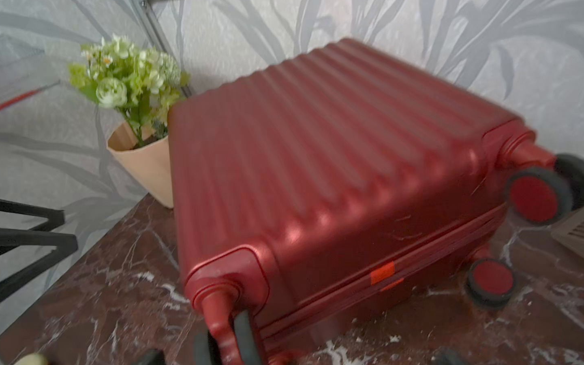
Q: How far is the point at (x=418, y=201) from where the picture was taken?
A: 26.0 cm
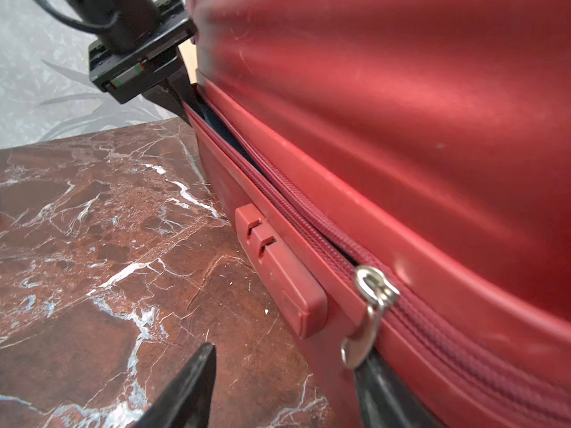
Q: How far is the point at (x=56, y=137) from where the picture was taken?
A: 50.1 cm
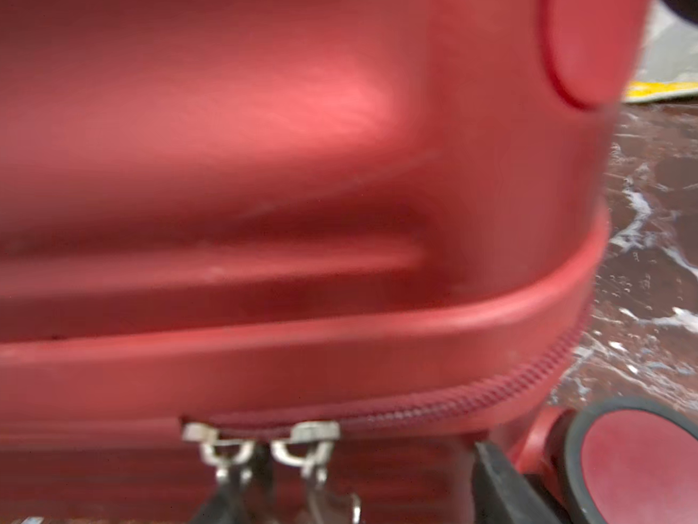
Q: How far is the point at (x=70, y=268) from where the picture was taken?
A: 6.6 cm
